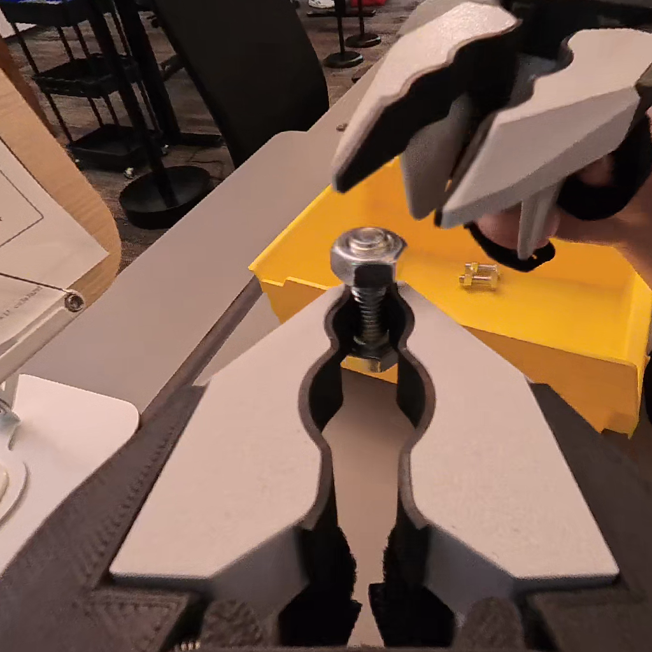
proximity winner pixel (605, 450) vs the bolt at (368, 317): pixel (605, 450)
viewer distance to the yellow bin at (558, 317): 45.8 centimetres
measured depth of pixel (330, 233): 49.8 centimetres
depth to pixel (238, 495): 7.6 centimetres
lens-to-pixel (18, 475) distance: 41.2 centimetres
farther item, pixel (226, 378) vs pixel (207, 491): pixel (226, 378)
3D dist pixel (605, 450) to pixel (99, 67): 265.5 centimetres
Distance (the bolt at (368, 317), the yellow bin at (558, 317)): 39.1 centimetres
